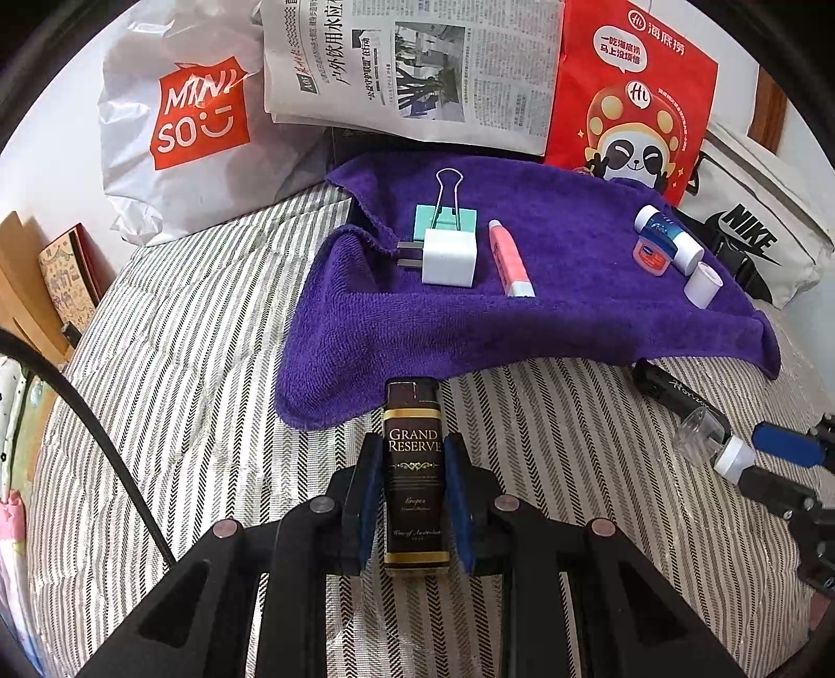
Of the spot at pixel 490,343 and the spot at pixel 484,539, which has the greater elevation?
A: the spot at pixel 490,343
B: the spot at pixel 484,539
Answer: B
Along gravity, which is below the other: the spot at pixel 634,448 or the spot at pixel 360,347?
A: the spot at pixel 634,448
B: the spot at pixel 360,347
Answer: A
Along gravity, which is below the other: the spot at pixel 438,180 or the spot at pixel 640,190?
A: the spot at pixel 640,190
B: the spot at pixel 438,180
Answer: B
